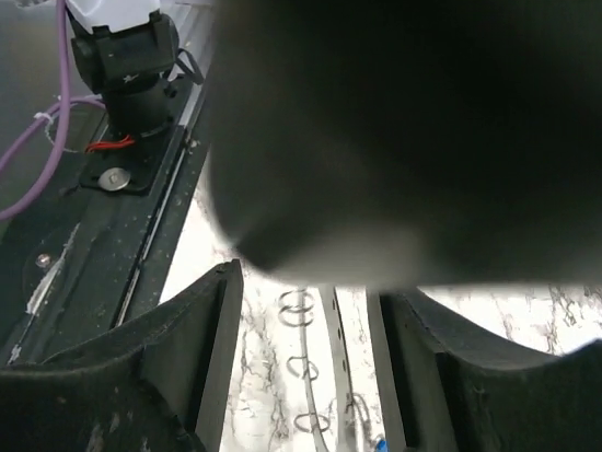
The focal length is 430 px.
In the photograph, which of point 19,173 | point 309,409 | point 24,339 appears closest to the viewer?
point 309,409

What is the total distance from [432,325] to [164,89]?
1.493 feet

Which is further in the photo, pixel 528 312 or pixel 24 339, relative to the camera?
pixel 528 312

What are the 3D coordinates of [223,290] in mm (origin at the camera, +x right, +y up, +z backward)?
(-22, -18, -124)

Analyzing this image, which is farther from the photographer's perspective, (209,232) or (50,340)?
(209,232)

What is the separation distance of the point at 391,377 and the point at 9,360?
0.337 m

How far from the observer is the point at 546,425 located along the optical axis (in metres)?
0.037

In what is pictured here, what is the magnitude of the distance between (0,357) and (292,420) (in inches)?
8.84

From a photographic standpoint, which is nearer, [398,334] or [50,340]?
[398,334]

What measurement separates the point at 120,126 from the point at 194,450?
434mm

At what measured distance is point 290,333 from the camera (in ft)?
1.149

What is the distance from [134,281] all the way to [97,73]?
0.191 m

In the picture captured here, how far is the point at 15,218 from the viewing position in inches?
16.05

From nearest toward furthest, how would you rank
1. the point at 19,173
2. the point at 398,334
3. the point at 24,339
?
the point at 398,334, the point at 24,339, the point at 19,173

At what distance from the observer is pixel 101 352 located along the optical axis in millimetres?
75

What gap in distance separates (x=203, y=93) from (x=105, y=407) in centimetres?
53.1

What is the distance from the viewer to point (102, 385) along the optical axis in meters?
0.059

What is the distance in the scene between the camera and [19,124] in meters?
0.486

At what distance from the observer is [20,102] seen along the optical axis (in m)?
0.508

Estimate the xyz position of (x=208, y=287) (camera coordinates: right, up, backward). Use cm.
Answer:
(-2.5, -1.6, -11.6)

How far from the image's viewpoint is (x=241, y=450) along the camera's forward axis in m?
0.298

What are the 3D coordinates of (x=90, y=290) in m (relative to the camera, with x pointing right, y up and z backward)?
(-0.178, -0.055, -0.369)

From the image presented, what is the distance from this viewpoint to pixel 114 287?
1.224 feet
